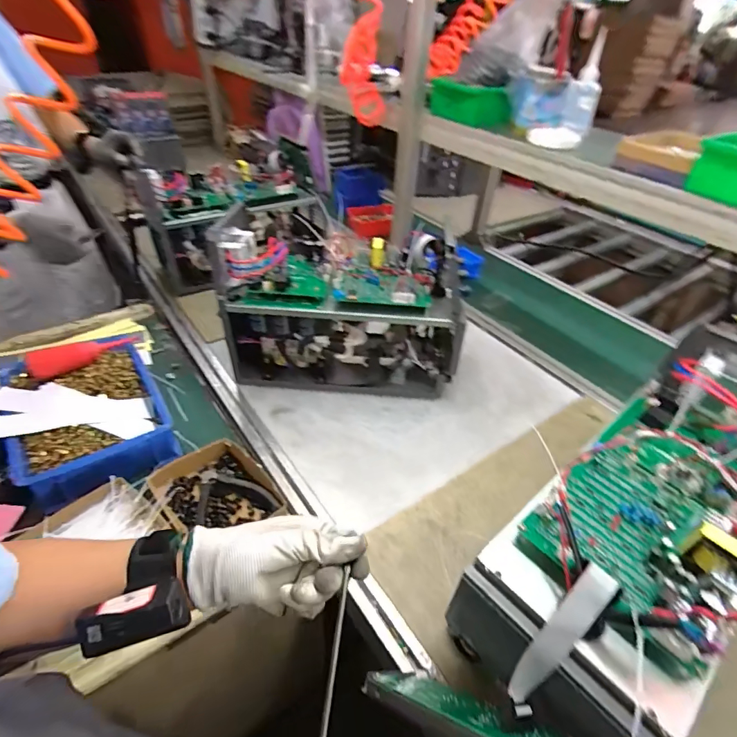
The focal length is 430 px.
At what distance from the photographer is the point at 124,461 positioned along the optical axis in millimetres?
657

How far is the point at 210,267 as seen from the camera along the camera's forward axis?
112.1 cm

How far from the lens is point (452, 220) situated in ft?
6.138

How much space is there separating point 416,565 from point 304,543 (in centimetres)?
31.1

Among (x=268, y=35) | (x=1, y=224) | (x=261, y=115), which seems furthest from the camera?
(x=261, y=115)

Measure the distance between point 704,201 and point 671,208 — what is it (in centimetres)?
5.0

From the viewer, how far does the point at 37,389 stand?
72.0 centimetres

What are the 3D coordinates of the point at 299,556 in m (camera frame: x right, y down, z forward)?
(-0.056, 0.153, 0.345)

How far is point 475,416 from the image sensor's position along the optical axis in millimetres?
856

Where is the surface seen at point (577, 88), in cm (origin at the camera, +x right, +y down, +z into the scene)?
(44.1, -58.7, 93.4)

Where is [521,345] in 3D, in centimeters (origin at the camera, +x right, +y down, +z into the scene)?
(37.6, -5.3, 106.1)

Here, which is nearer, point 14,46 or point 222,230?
point 222,230

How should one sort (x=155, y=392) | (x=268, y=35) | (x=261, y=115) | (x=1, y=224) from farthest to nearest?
1. (x=261, y=115)
2. (x=268, y=35)
3. (x=155, y=392)
4. (x=1, y=224)

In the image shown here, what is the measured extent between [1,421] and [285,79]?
1.350 m

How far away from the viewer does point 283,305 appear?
78.1 cm

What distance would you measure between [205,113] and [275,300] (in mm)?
1694

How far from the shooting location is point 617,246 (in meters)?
1.633

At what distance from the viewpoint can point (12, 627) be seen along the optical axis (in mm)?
298

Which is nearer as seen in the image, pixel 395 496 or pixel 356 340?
pixel 395 496

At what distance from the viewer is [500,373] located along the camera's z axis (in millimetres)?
966

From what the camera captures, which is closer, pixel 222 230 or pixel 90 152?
pixel 222 230

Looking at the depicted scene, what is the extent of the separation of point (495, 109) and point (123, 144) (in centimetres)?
83.7

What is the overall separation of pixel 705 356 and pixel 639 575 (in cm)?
32.1
